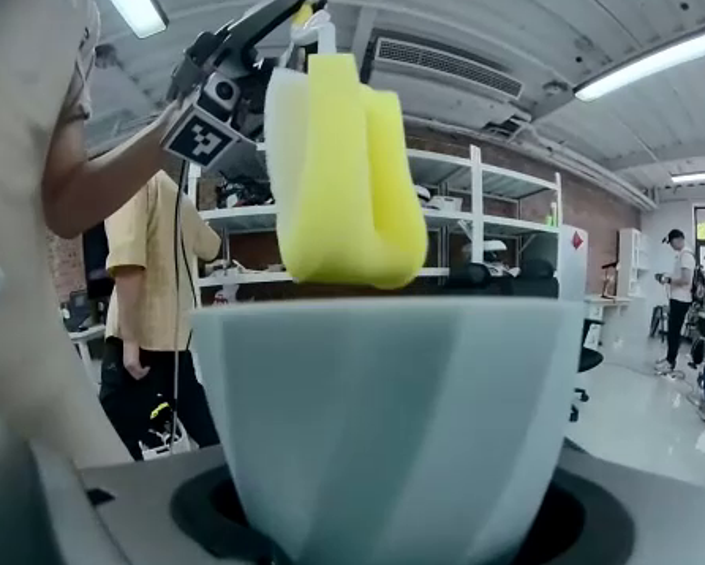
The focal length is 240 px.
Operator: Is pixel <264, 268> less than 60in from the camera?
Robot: nope
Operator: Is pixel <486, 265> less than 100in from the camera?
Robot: yep
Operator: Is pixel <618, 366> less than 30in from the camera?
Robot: nope
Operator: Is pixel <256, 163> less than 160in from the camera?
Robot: yep
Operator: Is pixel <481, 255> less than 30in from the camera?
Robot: nope
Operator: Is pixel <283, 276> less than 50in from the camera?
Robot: nope
